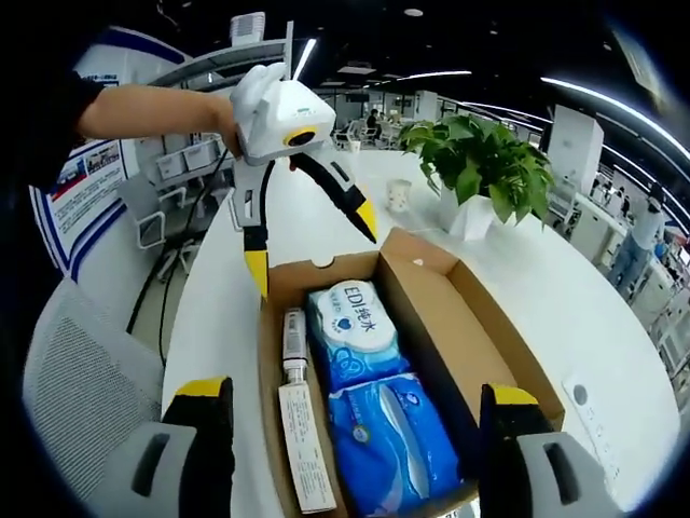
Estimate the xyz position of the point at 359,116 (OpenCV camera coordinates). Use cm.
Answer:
(8.5, -441.0, 507.0)

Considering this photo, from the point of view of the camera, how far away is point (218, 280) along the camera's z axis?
37.9cm

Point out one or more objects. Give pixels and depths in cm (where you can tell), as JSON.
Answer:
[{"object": "small white cup", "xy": [400, 194], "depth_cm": 57.6}, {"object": "pale chair", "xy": [76, 356]}, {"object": "white pot", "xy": [472, 220], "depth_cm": 47.1}]

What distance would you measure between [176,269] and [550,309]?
2.362 m

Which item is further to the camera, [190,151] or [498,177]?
[190,151]

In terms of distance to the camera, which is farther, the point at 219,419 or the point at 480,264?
the point at 480,264

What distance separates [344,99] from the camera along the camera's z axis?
15.703 feet

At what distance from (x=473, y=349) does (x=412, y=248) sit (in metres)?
0.163

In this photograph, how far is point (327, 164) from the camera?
204 mm

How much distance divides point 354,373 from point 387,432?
0.068 meters

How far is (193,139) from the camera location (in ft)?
5.727

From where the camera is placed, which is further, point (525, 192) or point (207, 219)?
point (207, 219)

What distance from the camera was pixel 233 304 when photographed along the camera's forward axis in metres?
0.335

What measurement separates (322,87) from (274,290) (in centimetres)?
675.8

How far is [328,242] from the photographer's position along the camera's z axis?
478 millimetres

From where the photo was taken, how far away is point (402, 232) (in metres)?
0.299

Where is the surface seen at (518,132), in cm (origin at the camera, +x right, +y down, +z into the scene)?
(417.2, -375.9, 384.5)

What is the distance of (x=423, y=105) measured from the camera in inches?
185.45
